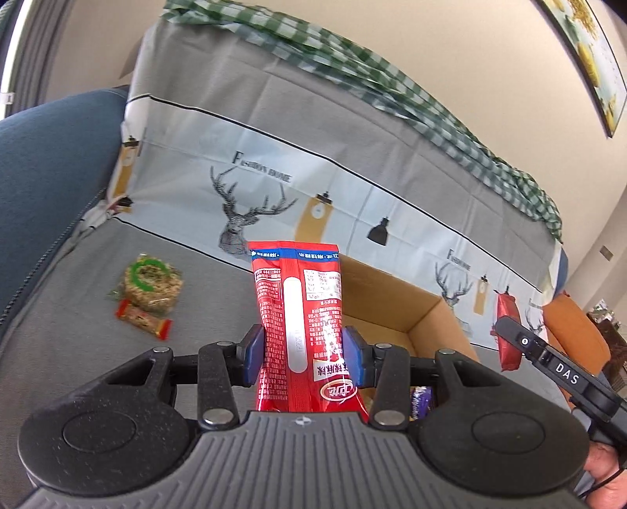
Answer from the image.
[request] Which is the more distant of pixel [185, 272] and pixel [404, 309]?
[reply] Pixel [404, 309]
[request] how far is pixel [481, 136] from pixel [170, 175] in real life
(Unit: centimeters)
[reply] 93.7 cm
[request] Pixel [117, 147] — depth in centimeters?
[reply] 38.5 cm
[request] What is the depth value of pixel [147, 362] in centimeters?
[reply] 8.2 cm
